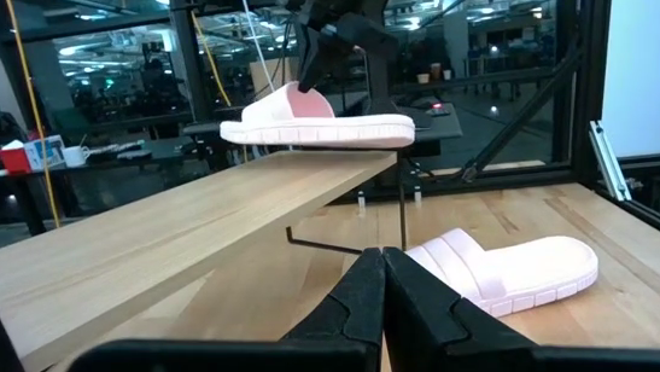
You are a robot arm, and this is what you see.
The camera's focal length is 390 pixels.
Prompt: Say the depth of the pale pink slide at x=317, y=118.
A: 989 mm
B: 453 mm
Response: B

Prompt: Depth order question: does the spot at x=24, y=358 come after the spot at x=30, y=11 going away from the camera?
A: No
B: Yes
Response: A

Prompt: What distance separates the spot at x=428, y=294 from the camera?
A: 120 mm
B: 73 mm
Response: B

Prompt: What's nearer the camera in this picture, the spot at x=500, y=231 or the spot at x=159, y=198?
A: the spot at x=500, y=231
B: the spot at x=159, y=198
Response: B

